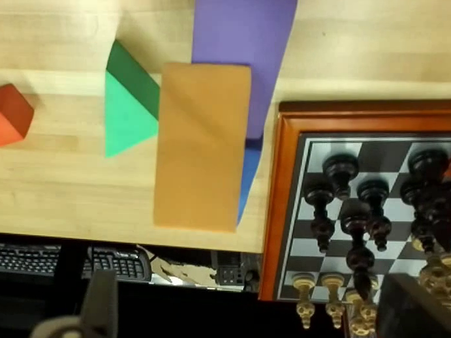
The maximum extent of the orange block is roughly 71 millimeters.
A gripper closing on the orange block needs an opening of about 38 millimeters.
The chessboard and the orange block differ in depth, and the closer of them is the orange block.
